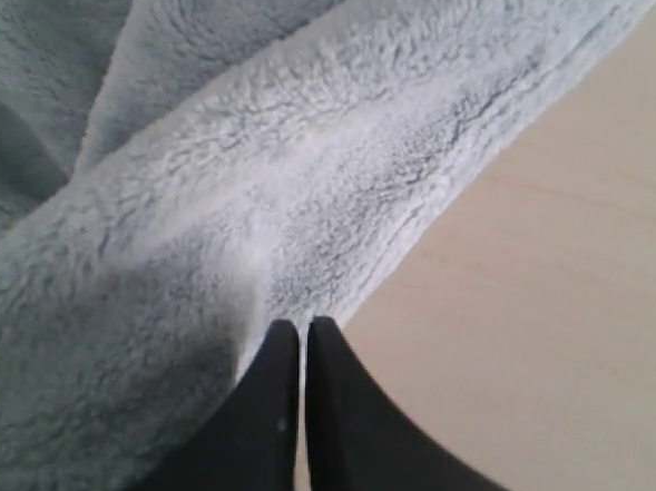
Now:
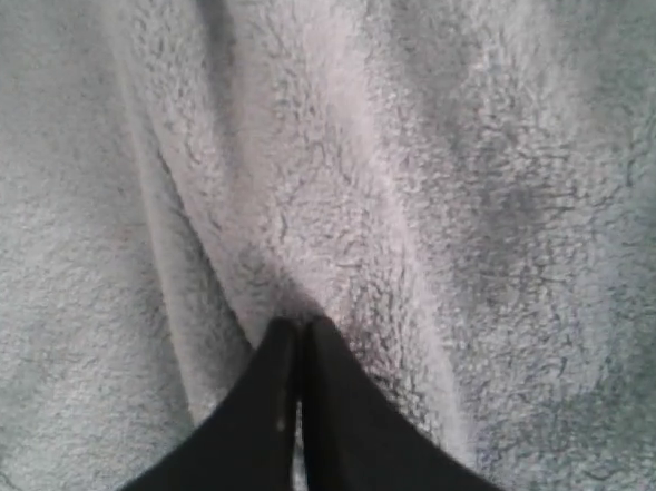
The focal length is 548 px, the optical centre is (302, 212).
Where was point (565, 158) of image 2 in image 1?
out of view
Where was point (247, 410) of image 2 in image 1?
on the gripper
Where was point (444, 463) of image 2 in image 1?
on the gripper
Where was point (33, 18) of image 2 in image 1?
out of view
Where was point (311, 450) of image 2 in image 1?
on the gripper
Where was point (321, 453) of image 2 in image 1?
on the gripper
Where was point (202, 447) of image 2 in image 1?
on the gripper
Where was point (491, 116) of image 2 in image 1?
out of view
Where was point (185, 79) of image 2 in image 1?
out of view
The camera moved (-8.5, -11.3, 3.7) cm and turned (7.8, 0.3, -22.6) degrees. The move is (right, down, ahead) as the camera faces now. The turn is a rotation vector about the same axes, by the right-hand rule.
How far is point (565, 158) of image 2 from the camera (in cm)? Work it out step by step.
Same point in image 1: out of view, so can't triangulate
Depth ≈ 11.7 cm
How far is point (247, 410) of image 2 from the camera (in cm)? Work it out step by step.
Same point in image 1: it moves with the camera, so can't triangulate
Depth ≈ 8.1 cm
